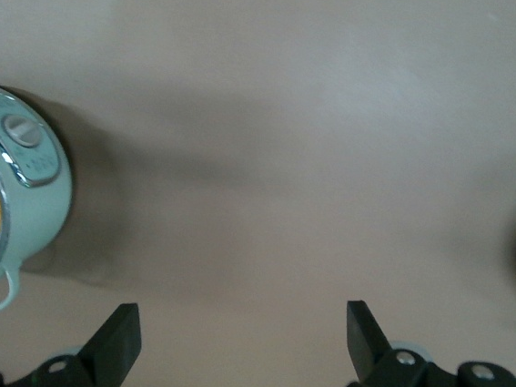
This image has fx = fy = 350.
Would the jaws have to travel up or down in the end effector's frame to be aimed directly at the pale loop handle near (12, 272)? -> down
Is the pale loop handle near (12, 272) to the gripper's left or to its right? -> left
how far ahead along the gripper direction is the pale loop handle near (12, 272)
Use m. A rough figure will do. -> 0.21
